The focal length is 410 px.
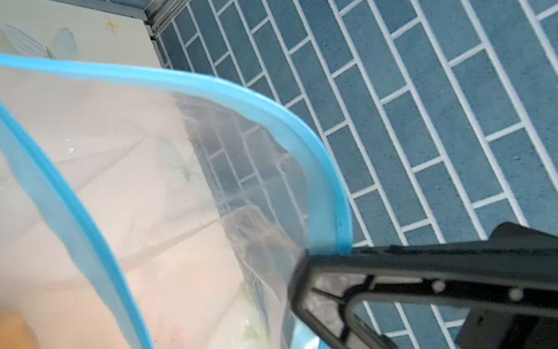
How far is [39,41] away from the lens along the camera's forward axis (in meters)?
0.472

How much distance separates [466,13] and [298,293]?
0.524 m

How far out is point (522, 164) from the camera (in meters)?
0.549

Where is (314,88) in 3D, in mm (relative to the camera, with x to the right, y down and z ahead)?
(42, -113, 642)

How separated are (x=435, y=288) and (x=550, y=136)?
492 millimetres

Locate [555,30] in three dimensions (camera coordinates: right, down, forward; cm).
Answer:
(27.0, -13.5, 52.6)

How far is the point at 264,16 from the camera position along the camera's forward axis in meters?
0.663

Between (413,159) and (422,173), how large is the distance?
1.9cm

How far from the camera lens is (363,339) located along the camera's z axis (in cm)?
10.6

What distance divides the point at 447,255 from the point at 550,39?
496 mm

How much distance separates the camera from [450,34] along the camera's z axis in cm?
56.5

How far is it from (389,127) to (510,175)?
13.9 cm

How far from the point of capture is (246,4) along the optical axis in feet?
2.210

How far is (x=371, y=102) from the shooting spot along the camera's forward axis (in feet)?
2.000

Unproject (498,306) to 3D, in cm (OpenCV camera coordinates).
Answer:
(4.8, 2.9, 11.0)

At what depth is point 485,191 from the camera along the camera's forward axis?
567mm

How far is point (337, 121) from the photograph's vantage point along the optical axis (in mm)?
633

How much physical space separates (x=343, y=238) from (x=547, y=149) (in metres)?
0.494
